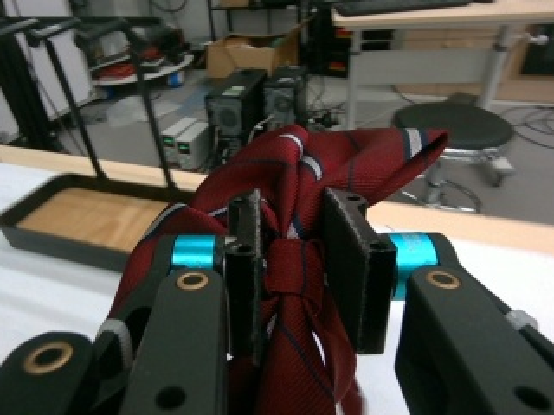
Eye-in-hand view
**camera to the surface at x=187, y=59 distance pls**
About 294.2 centimetres

**I'd like the distance from the camera to the surface at x=265, y=175.**
About 12.6 centimetres

**How far into the scene is the surface at x=182, y=343, counting from the camera?**
About 5.3 centimetres

**Say which is more distant from the camera: the surface at x=206, y=211 or the surface at x=28, y=173.**
The surface at x=28, y=173

**For this image, determine the depth of the surface at x=298, y=324.**
About 9.1 centimetres

**What depth would a depth sensor at the camera report for the surface at x=328, y=106?**
About 231.4 centimetres

